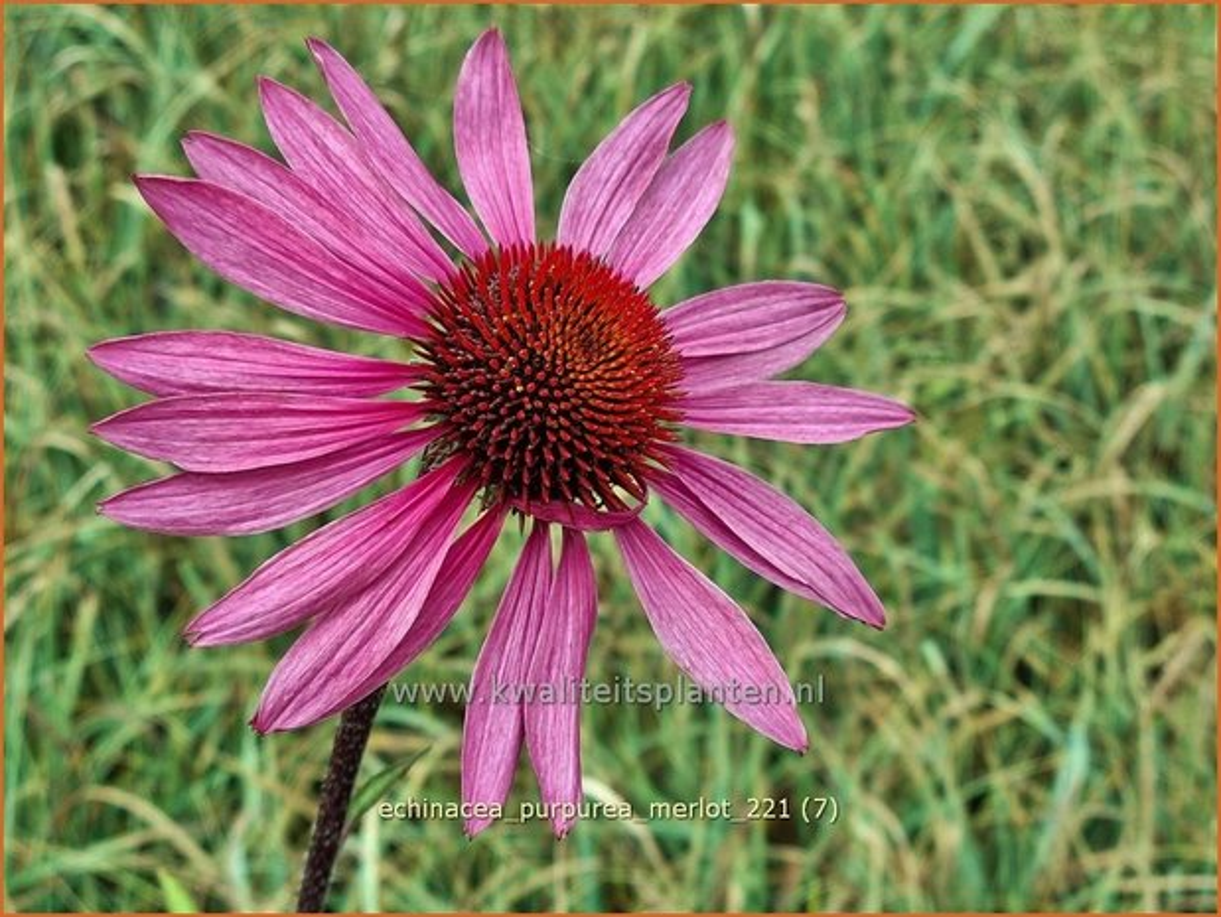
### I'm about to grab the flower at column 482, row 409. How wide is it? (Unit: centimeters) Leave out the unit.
11.7

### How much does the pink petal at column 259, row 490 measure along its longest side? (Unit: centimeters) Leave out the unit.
4.2

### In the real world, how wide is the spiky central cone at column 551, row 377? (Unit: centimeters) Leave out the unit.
3.6

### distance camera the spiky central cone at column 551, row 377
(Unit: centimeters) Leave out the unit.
29.0

